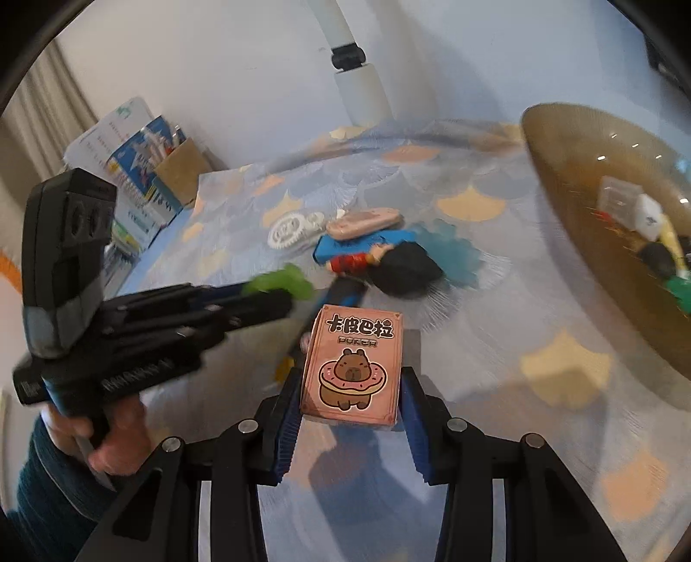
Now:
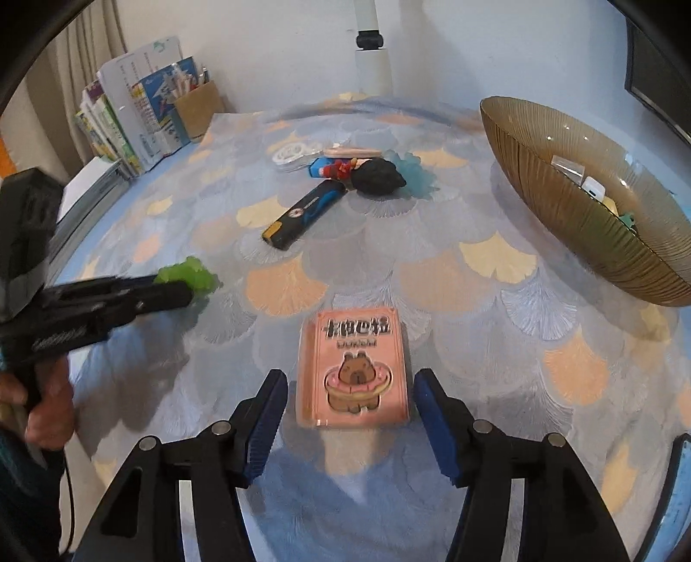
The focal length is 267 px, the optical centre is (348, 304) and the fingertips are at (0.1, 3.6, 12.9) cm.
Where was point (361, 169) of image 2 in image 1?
[382, 266]
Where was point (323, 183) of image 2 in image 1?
[336, 284]
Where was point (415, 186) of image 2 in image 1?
[455, 271]
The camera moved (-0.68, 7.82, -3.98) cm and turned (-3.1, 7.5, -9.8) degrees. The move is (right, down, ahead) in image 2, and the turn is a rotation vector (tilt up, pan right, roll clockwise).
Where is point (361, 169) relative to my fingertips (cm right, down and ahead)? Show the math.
In image 1: (382, 266)
Lens distortion: too large to triangulate
Depth by eye ≈ 18.8 cm
Right of the camera ≈ 1.0 cm
Down from the camera ≈ -10.5 cm
From the fingertips = (right, down, depth) − fingertips = (1.0, -10.5, 18.8) − (0.1, 3.6, 12.9) = (0.9, -14.1, 5.9) cm
Would closing now pinch that exact spot? no
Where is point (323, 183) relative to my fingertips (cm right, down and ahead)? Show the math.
In image 1: (336, 284)
Lens distortion: too large to triangulate
Depth by eye ≈ 21.1 cm
Right of the camera ≈ -2.1 cm
Down from the camera ≈ -10.3 cm
From the fingertips = (right, down, depth) − fingertips = (-2.1, -10.3, 21.1) − (0.1, 3.6, 12.9) = (-2.2, -13.9, 8.2) cm
Would closing now pinch that exact spot? no
